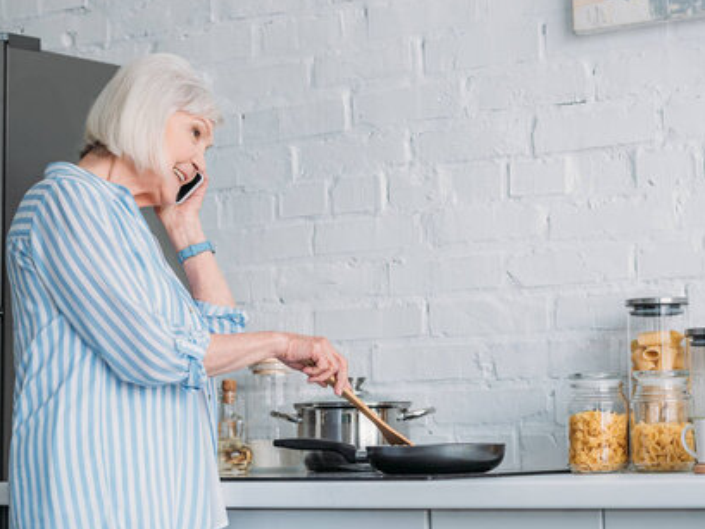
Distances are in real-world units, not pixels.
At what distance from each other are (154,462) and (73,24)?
1587 mm

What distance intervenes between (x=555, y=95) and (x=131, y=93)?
0.94m

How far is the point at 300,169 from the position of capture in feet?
9.83

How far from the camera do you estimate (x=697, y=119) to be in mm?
2587

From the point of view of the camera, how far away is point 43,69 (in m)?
2.87

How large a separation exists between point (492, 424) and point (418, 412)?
0.26 m

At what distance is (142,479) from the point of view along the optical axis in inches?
81.3

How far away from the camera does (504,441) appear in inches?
107

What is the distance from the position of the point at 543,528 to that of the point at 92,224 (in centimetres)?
85

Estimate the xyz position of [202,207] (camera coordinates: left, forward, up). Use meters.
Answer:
(0.36, 3.12, 0.14)

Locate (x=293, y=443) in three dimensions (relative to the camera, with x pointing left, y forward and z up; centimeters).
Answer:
(11, 235, -32)

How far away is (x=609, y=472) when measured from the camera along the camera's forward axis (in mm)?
2367

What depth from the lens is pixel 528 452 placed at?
270cm

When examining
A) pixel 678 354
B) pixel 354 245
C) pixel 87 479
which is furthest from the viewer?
pixel 354 245

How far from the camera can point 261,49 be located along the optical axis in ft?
10.1

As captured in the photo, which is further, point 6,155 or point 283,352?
point 6,155

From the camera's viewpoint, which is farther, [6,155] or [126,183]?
[6,155]

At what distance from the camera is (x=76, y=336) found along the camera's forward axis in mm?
2074

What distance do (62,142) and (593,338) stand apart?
1240mm

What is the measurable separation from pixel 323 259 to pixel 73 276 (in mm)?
990

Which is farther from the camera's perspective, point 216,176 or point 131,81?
point 216,176

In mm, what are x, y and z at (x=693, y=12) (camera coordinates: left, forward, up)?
(-678, 2582, 500)

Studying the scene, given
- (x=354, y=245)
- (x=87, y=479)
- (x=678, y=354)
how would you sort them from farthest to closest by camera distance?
(x=354, y=245), (x=678, y=354), (x=87, y=479)
